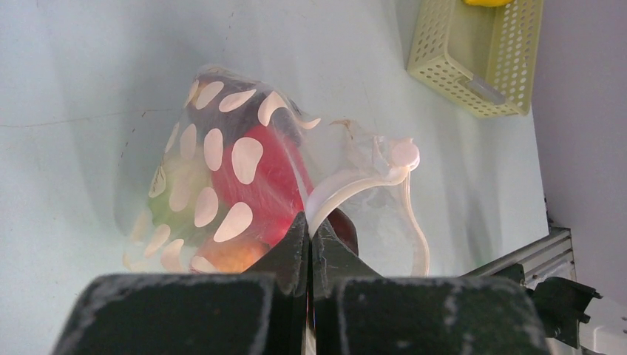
1. Which of the surface at (36,137) and the surface at (350,16) is the camera farther from?
A) the surface at (350,16)
B) the surface at (36,137)
A
2. Depth ordering question: the surface at (96,113) in front of the surface at (262,311) relative to the camera?
A) No
B) Yes
A
3. the depth at the surface at (82,121)?
A) 141.1 cm
B) 305.8 cm
C) 65.1 cm
D) 30.1 cm
D
4. Distance of the surface at (127,130) from camera < 16 cm?
A) No
B) Yes
A
